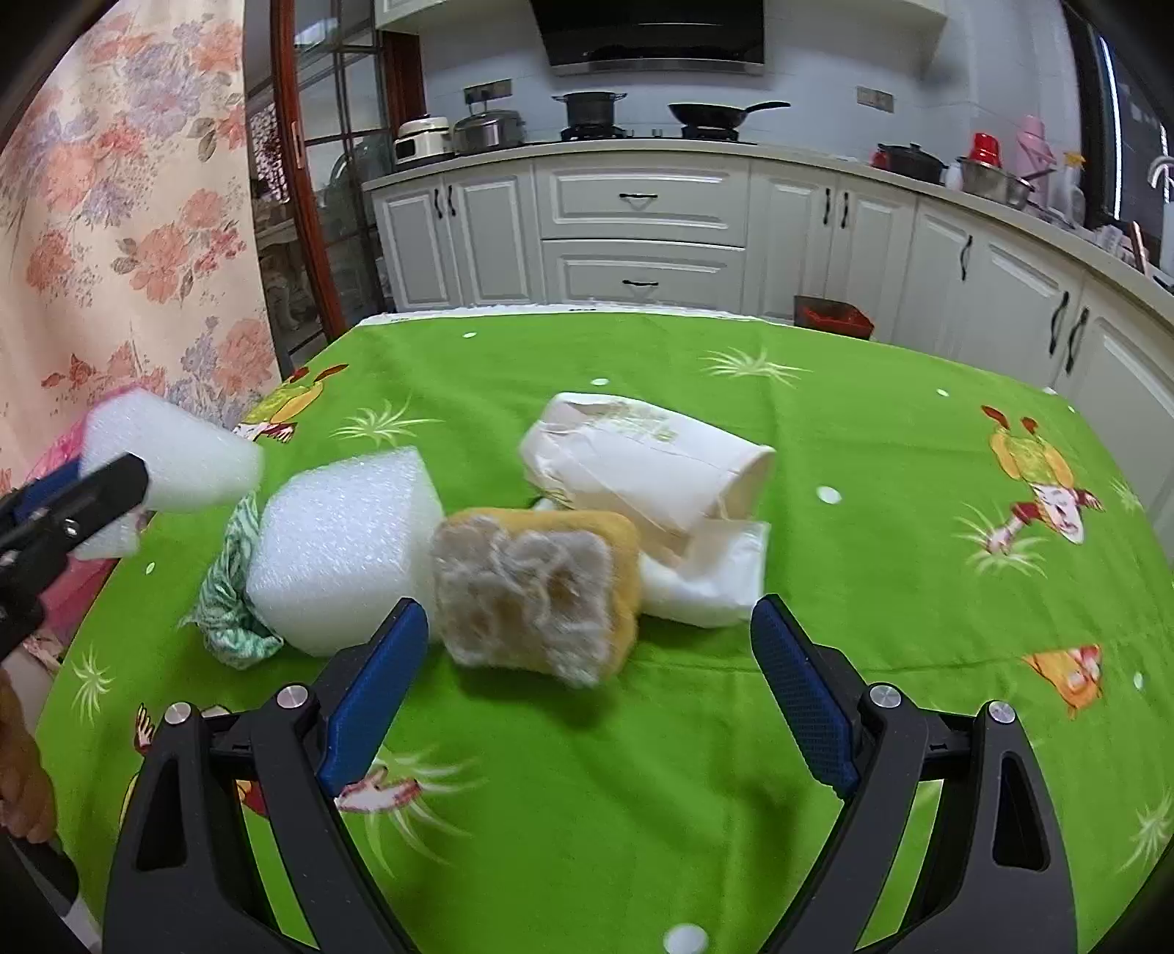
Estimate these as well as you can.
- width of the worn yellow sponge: 6.3 centimetres.
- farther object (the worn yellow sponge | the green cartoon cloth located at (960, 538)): The green cartoon cloth.
